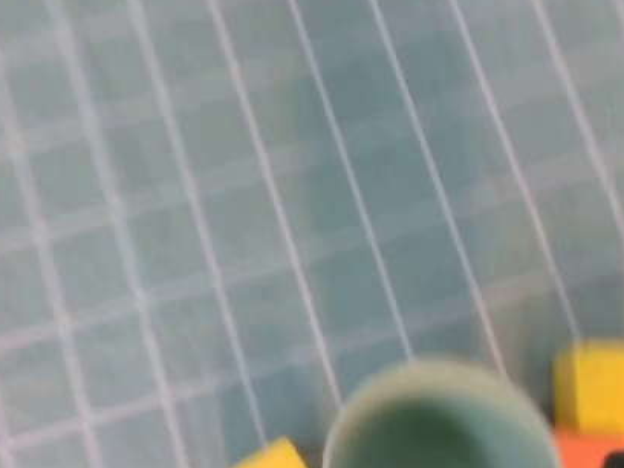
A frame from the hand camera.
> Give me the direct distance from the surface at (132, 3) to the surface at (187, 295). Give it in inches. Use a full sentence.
From the surface at (132, 3) to the surface at (187, 295) it is 6.5 in.
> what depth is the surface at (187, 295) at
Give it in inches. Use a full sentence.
Looking through the camera, the surface at (187, 295) is about 18.0 in away.
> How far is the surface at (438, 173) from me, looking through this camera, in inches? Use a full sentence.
Seen from the camera, the surface at (438, 173) lies at a depth of 18.9 in.
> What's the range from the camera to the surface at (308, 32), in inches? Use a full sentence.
The picture puts the surface at (308, 32) at a depth of 19.8 in.
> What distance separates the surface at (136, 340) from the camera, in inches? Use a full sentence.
Seen from the camera, the surface at (136, 340) lies at a depth of 17.8 in.
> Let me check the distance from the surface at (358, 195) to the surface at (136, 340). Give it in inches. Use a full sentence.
A straight line from the surface at (358, 195) to the surface at (136, 340) would be 5.3 in long.
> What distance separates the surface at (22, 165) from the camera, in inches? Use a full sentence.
The distance from the camera to the surface at (22, 165) is 18.8 in.
